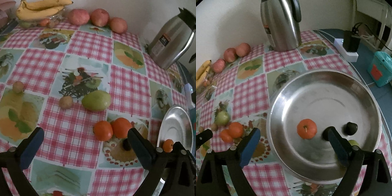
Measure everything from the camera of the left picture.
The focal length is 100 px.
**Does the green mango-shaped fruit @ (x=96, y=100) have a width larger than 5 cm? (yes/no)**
No

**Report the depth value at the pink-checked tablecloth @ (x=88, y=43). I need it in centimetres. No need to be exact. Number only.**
26

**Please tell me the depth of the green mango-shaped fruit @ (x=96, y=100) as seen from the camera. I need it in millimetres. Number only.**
169

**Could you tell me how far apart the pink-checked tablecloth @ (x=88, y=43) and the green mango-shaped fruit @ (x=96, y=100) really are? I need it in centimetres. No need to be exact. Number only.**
18

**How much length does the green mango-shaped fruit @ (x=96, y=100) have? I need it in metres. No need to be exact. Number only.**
0.05

